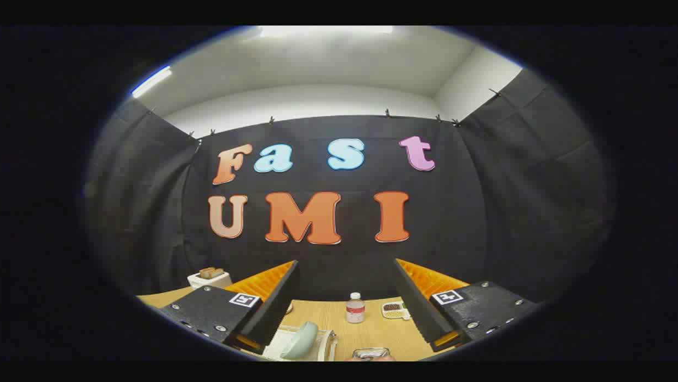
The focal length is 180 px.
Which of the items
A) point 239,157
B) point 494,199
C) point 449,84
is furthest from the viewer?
point 449,84

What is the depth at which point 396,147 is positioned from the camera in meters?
0.801

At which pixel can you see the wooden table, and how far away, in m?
(368, 330), 0.452 m

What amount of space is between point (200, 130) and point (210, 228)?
1.057 m

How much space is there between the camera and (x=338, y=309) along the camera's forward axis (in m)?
0.608

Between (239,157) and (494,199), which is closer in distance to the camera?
(494,199)

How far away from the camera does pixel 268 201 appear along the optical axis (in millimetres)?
744

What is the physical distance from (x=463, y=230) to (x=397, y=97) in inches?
56.05

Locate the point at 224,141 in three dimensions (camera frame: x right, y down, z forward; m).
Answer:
(-0.659, -0.336, 0.853)

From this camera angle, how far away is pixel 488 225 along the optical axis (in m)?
0.637

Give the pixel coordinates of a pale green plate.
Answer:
[302,340]

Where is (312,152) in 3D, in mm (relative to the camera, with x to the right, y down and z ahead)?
(-123, -205, 804)

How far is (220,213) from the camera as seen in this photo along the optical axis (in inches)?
29.22

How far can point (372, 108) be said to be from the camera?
1321 millimetres

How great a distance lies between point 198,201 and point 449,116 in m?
2.047

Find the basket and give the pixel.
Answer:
(370, 353)

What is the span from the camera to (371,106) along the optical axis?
4.372 feet

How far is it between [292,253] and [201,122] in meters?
1.519

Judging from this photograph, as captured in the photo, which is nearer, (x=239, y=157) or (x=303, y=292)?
(x=303, y=292)

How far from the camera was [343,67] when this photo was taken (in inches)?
47.86
